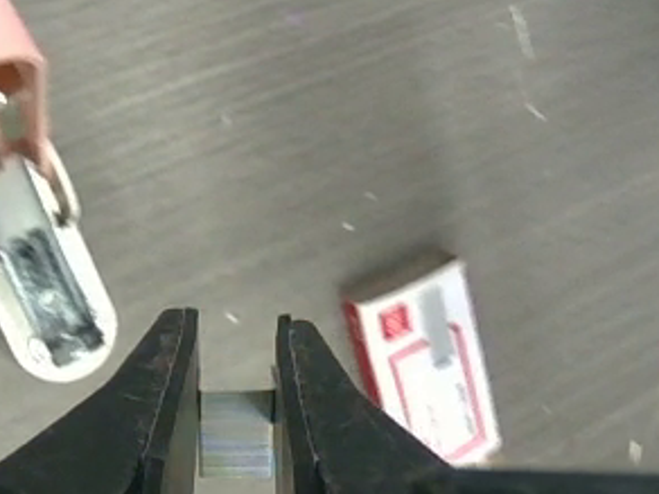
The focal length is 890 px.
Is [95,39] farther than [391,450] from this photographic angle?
Yes

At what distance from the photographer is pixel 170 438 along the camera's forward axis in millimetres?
91

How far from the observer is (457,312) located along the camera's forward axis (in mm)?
279

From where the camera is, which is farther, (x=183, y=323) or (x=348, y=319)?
(x=348, y=319)

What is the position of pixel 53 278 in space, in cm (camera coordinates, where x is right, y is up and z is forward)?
(-6.7, -0.8, 21.0)

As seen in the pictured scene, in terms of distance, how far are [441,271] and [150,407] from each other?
183 millimetres

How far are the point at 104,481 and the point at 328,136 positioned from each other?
189 mm

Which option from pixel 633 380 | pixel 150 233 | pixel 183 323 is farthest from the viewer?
pixel 633 380

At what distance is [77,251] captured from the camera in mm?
215

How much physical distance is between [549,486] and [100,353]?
202 millimetres

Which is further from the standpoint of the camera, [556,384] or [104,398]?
[556,384]

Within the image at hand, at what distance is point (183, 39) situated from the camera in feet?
0.754

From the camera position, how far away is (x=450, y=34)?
0.896ft

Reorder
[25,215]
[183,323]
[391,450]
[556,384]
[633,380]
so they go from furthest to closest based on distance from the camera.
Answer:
[633,380], [556,384], [25,215], [183,323], [391,450]

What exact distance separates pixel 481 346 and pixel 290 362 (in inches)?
7.67

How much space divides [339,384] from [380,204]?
165 mm

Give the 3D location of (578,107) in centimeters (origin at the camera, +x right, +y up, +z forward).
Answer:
(8.3, 4.7, 30.6)

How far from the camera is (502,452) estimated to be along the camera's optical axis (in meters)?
0.318

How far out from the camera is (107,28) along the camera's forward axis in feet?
0.718

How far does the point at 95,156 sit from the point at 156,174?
1.7cm

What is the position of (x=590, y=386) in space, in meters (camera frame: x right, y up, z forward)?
(0.094, -0.051, 0.334)

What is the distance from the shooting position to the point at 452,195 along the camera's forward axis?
28.5cm

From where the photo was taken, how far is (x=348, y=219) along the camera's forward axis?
0.267 m
